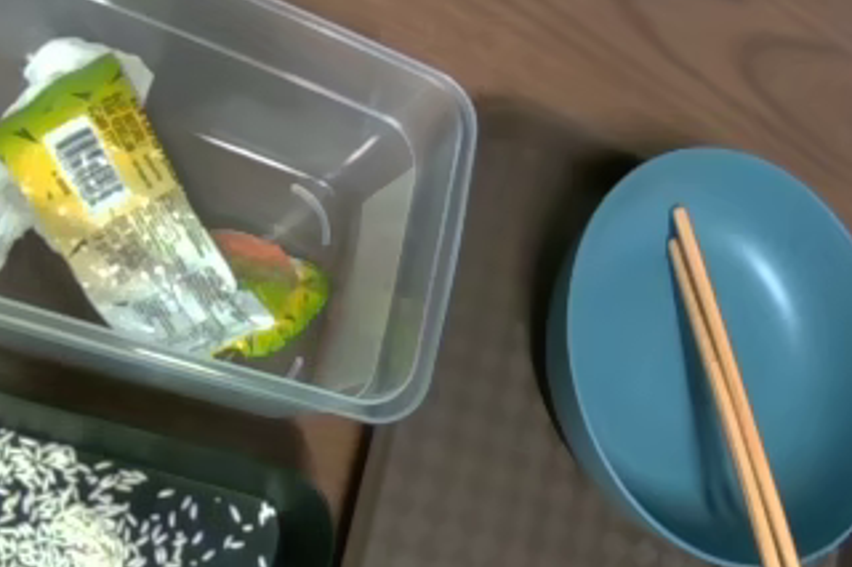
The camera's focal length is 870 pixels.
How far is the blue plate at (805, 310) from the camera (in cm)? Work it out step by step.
True span ≈ 18.6 cm
Opposite edges: (633, 512), (833, 213)
Span in the image = √((833 - 633)² + (512 - 213)²) = 360 px
Distance = focal length × true span / span in the image = 870 × 18.6 / 360 = 45.0 cm
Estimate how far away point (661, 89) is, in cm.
48.3
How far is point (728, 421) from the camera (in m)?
0.413
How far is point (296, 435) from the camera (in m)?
0.376
